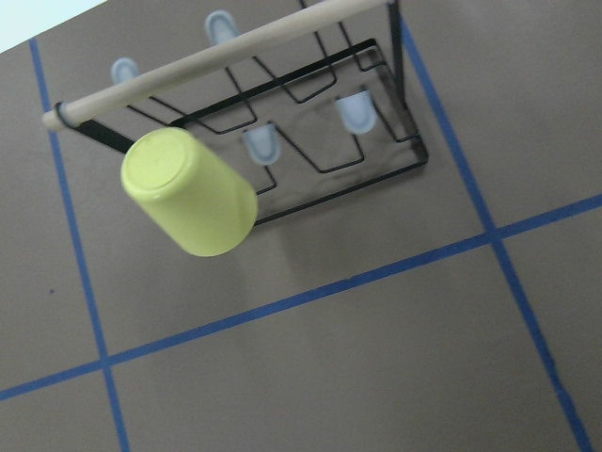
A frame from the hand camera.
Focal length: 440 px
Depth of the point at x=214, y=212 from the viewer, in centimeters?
approx. 31.1 centimeters
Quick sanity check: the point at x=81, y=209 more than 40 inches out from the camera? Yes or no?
no
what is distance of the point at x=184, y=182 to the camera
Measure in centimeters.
approx. 28.0 centimeters
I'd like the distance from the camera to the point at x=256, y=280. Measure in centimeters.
approx. 43.1 centimeters
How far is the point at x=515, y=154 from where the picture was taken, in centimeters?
approx. 39.3 centimeters
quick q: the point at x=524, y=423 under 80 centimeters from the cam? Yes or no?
yes
